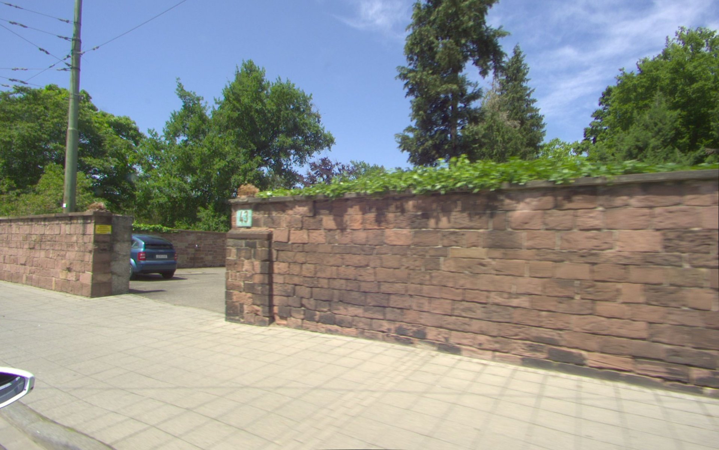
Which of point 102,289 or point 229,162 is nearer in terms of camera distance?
point 102,289

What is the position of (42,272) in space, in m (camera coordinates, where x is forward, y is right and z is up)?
(10.08, -8.71, -1.08)

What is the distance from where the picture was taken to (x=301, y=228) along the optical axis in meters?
5.78

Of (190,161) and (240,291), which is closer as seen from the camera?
(240,291)

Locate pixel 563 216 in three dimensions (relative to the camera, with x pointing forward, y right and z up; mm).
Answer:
(3919, 2171, 161)

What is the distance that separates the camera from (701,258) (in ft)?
11.0

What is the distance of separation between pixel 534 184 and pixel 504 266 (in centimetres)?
93

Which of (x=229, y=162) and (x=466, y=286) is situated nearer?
(x=466, y=286)

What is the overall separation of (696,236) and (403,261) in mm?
2942

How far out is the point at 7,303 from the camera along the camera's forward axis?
7807mm

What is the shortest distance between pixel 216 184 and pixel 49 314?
2216 cm

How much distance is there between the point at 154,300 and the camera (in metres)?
8.55

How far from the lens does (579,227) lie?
3867mm

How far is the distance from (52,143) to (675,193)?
36.0 metres

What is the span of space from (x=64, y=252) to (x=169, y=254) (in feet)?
12.4

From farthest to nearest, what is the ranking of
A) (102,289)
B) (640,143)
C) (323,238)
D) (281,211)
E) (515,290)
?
(640,143)
(102,289)
(281,211)
(323,238)
(515,290)

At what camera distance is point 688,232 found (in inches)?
133

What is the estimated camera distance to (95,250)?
868 cm

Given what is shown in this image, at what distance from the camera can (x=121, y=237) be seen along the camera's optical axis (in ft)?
30.2

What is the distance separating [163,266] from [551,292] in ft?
41.9

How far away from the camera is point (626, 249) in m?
3.63

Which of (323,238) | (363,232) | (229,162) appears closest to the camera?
(363,232)

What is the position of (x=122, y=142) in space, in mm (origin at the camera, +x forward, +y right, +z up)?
(30269, -19545, 7061)
